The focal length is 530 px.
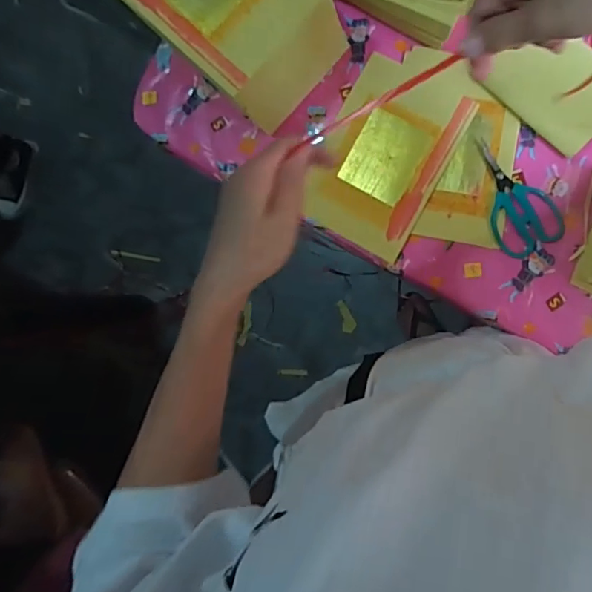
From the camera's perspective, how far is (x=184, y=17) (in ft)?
1.960

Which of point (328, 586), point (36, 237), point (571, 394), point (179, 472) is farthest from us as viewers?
point (36, 237)

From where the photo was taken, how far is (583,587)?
19.3 centimetres

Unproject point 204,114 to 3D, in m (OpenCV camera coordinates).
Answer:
(-0.117, -0.248, 0.730)

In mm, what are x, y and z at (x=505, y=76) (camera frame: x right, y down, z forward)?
(261, -274, 601)

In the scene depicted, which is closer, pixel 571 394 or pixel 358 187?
pixel 571 394

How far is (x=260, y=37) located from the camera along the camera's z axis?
580mm

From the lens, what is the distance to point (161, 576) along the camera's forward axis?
340 millimetres

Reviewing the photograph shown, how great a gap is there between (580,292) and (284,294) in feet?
3.213

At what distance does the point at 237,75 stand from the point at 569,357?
450 mm

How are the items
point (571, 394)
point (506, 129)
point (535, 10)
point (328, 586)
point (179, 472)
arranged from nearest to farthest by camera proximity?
point (328, 586), point (535, 10), point (571, 394), point (179, 472), point (506, 129)

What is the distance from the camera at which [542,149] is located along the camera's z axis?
0.605m

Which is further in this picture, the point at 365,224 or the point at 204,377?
the point at 365,224

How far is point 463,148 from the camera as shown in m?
0.632

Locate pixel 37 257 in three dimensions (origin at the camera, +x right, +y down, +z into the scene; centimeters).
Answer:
(-67.9, -11.8, 161.0)

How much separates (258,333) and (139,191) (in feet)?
1.721

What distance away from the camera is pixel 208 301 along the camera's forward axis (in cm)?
38.6

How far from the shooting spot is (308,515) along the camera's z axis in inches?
11.00

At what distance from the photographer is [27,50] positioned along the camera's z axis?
1.690 metres

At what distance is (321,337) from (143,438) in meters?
1.083

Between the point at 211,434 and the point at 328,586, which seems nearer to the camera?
the point at 328,586

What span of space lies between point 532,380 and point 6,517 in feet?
3.217

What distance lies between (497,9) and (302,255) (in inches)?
46.02
